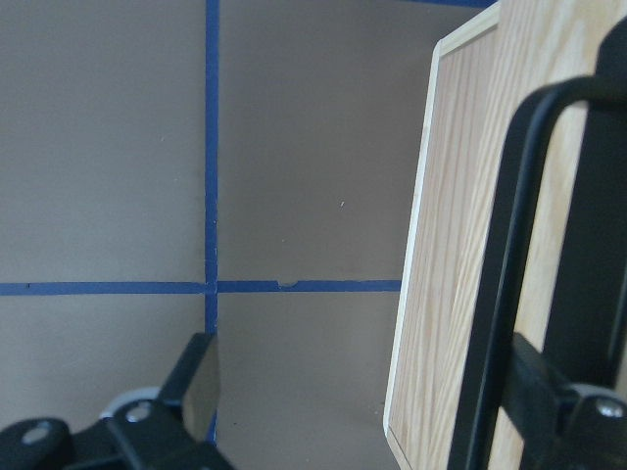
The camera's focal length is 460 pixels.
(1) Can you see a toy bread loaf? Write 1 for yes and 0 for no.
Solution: 0
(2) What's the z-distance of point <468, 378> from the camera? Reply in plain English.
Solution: Close to 14.0 cm.
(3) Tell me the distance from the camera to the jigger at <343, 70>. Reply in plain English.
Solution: I don't see the jigger anywhere in the frame.
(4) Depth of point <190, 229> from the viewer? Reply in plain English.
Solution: Looks like 36.6 cm.
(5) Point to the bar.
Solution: <500, 294>
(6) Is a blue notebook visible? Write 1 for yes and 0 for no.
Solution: 0
